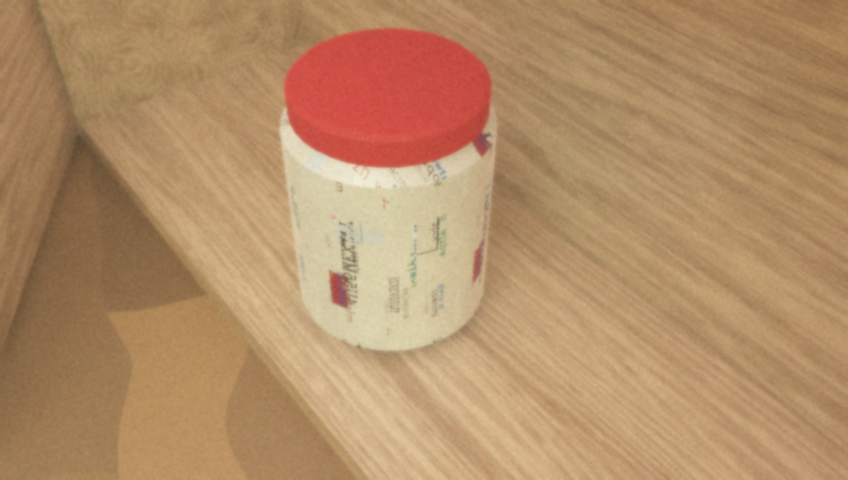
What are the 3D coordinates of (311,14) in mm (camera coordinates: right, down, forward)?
(-74, -148, 542)

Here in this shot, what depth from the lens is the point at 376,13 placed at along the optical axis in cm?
47.7

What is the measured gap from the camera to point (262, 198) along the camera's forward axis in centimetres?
44.6

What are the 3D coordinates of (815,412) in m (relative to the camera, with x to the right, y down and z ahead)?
(0.160, 0.070, 0.336)

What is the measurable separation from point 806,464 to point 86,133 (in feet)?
1.37

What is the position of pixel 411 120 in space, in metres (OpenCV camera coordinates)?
(-0.004, -0.043, 0.296)

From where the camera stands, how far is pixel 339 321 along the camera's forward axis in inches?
14.07

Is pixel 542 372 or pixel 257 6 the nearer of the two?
pixel 542 372

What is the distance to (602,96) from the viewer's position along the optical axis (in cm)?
35.8

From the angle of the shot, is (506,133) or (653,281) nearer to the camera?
(653,281)

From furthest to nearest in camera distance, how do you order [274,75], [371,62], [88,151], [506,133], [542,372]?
[274,75] > [88,151] > [506,133] > [542,372] > [371,62]

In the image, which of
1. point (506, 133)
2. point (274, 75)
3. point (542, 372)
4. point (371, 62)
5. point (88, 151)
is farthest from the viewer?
point (274, 75)

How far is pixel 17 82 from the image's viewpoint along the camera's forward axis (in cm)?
41.6

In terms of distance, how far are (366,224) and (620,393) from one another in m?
0.13

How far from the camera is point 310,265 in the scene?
0.35m

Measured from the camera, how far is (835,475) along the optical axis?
0.33 m

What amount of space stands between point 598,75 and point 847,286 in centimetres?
13.0

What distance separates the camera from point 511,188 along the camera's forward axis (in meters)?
0.44

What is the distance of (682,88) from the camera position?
321mm

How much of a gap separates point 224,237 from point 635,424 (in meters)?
0.22

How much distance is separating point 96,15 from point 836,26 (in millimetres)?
379

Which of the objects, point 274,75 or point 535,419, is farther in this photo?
point 274,75

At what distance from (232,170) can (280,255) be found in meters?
0.08
